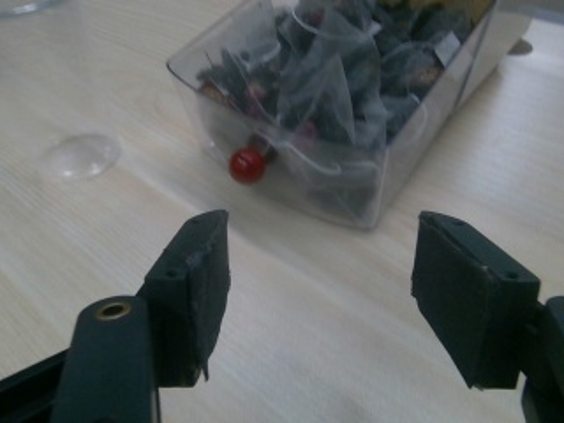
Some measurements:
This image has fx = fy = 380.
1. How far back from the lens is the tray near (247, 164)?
17.7 centimeters
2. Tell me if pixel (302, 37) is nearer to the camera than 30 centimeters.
yes
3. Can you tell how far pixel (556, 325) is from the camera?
6.1 centimeters
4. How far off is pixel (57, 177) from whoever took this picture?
21.7 centimeters
